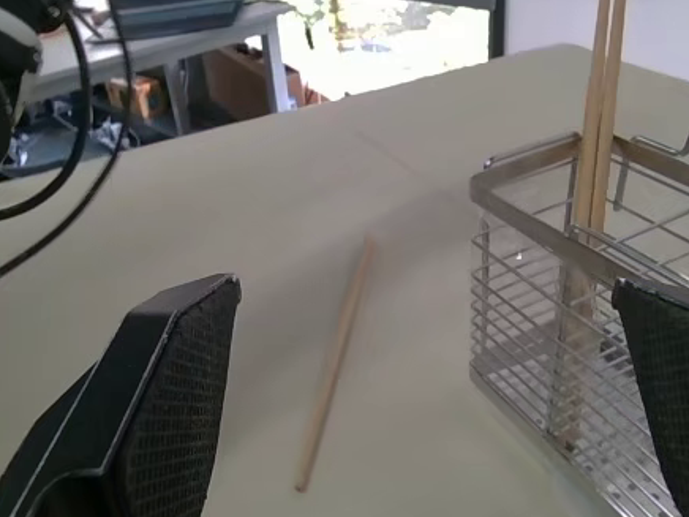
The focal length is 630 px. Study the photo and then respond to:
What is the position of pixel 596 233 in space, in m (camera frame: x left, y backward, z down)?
(-0.117, -0.292, -0.012)

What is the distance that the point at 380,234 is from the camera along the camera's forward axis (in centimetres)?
52.1

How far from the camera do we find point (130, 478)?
6.0cm

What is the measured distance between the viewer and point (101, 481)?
0.056m

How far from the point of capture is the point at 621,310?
0.322 feet

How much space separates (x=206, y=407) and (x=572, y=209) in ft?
0.853

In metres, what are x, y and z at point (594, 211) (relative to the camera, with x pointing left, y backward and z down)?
(-0.122, -0.306, -0.023)

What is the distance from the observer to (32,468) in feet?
0.186

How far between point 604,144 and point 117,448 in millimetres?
289

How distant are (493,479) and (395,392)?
0.255 feet

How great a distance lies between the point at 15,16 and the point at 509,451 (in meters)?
0.316

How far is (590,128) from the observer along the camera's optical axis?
0.981 feet

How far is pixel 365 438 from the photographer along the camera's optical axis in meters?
0.343

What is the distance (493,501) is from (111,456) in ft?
0.924

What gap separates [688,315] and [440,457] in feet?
0.870

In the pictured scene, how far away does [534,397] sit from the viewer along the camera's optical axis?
353mm

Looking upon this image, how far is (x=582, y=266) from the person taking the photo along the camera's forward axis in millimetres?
222

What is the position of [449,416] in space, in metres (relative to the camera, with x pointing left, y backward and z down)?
(-0.058, -0.351, 0.088)
